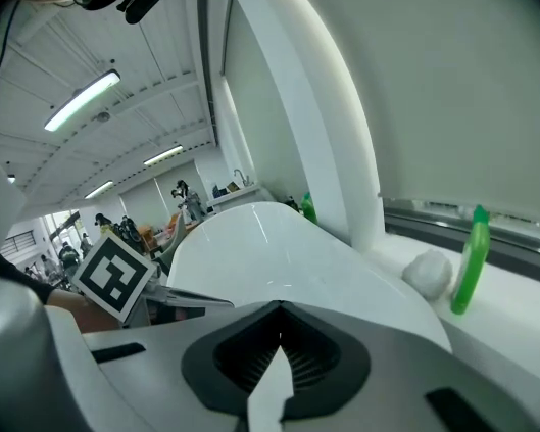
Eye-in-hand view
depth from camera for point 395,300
roughly 23 centimetres
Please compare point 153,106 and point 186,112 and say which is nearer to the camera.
point 153,106
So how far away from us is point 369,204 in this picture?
roughly 49 centimetres
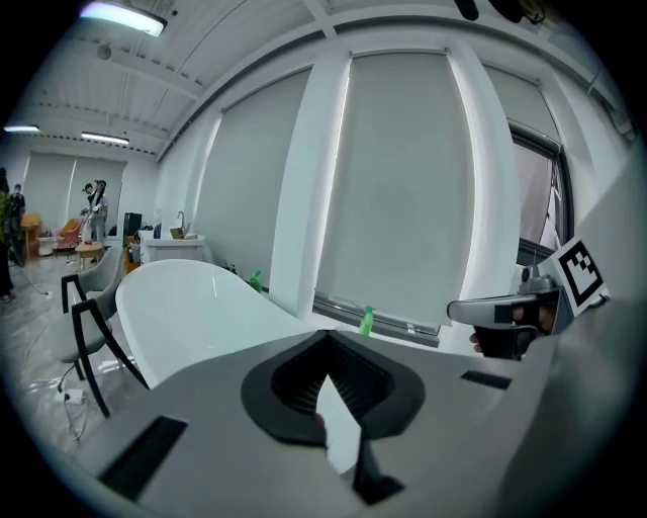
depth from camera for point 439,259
roughly 62 centimetres
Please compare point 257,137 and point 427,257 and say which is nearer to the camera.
point 427,257
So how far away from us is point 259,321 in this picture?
roughly 76 centimetres
